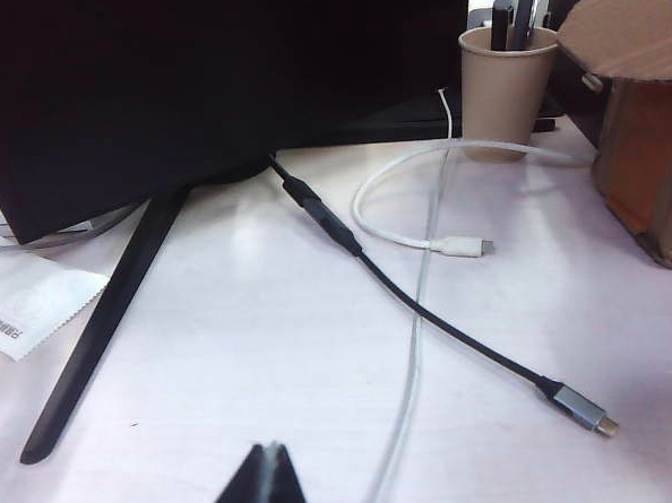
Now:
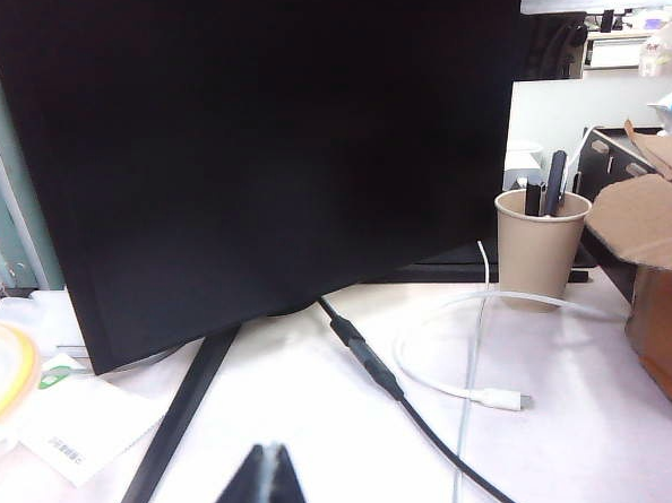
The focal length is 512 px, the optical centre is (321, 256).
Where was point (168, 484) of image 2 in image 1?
[115, 351]
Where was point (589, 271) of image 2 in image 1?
[556, 120]
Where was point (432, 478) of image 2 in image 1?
[391, 325]
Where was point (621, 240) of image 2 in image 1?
[595, 55]
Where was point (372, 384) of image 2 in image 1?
[329, 242]
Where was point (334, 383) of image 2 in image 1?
[289, 244]
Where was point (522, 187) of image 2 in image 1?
[487, 25]
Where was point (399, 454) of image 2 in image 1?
[357, 306]
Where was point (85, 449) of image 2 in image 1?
[22, 324]
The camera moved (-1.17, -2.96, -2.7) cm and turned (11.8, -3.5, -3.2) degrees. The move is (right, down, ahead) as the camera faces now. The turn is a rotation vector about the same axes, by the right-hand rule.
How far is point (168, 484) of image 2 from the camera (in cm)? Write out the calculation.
In image 1: (115, 351)
Lens distortion: small
Without the rotation = (115, 351) rotated by (-11.8, 3.5, 3.2) degrees = (132, 451)
Shift in x = 132 - 168 = -36 px
Pixels from centre = 132 - 321 = -189 px
Depth = (focal length * move right - pixels from centre * move ahead) / shift = (512 * (-1.17) - (-189) * (-2.7)) / (-36) = (-599.04 - 510.3) / (-36) = -1109.34 / (-36) = 30.8 cm
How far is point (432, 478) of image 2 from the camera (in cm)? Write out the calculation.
In image 1: (391, 325)
Lens distortion: small
Without the rotation = (391, 325) rotated by (-11.8, 3.5, 3.2) degrees = (420, 443)
Shift in y = 443 - 478 = -35 px
Pixels from centre = 443 - 256 = 187 px
Depth = (focal length * move down - pixels from centre * move ahead) / shift = (512 * (-2.96) - 187 * (-2.7)) / (-35) = (-1515.52 - (-504.9)) / (-35) = -1010.62 / (-35) = 28.9 cm
